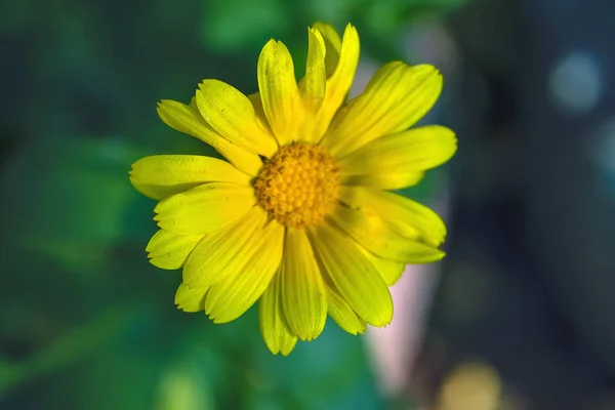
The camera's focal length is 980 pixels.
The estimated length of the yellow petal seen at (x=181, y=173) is 0.7 inches.
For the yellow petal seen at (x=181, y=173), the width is 0.2 inches.
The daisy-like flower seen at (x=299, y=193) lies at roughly 6.0 inches from the camera.
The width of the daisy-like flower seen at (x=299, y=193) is 1.8 inches.
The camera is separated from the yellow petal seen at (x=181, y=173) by 5.4 inches.
